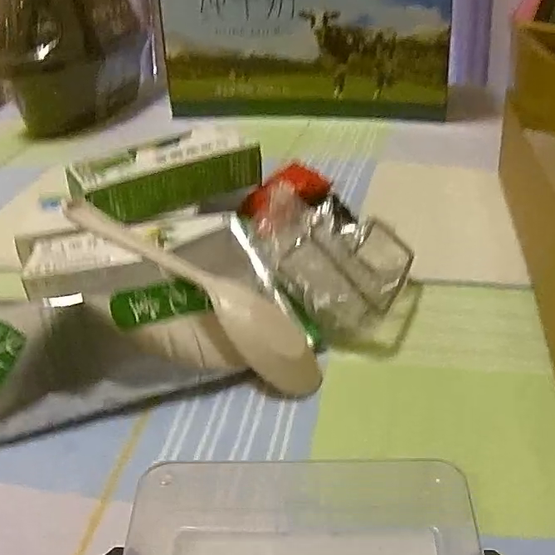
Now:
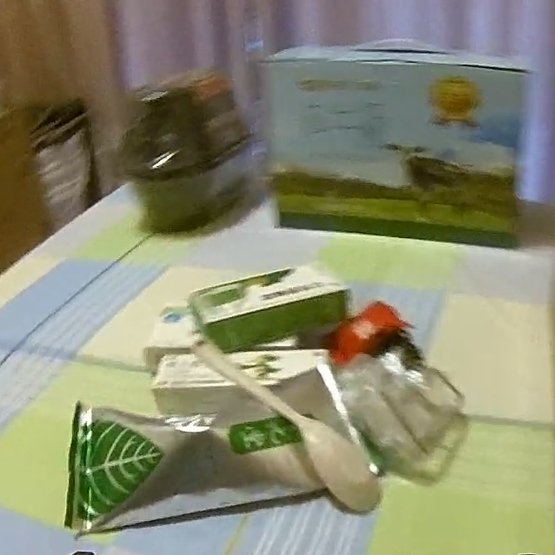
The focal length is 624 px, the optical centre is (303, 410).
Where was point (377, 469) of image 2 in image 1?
[314, 342]
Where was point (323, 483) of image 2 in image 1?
[244, 361]
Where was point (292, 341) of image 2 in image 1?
[193, 209]
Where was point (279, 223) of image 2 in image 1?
[177, 113]
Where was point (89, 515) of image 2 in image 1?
out of view
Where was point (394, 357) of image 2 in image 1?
[323, 210]
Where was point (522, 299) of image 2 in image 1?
[465, 165]
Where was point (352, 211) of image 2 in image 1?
[259, 92]
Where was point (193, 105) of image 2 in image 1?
out of view
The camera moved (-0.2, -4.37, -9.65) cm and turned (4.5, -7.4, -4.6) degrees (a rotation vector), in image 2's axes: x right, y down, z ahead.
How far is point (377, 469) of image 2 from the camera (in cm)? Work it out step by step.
Same point in image 1: (314, 342)
Lens distortion: small
Corrected for the turn = (314, 342) rotated by (-4.5, 7.4, 4.6) degrees = (398, 395)
Shift in y = 395 − 469 = -74 px
Pixels from centre = 395 − 410 = -15 px
Depth = (focal length × move down − pixels from centre × move ahead) ÷ shift = (624 × (-4.37) − (-15) × (-9.65)) ÷ (-74) = (-2726.88 − 144.75) ÷ (-74) = -2871.63 ÷ (-74) = 38.8 cm
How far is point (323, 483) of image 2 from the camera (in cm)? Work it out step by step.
Same point in image 1: (244, 361)
Lens distortion: small
Corrected for the turn = (244, 361) rotated by (-4.5, 7.4, 4.6) degrees = (327, 409)
Shift in y = 409 − 483 = -74 px
Pixels from centre = 409 − 410 = -1 px
Depth = (focal length × move down − pixels from centre × move ahead) ÷ shift = (624 × (-4.37) − (-1) × (-9.65)) ÷ (-74) = (-2726.88 − 9.65) ÷ (-74) = -2736.53 ÷ (-74) = 37.0 cm
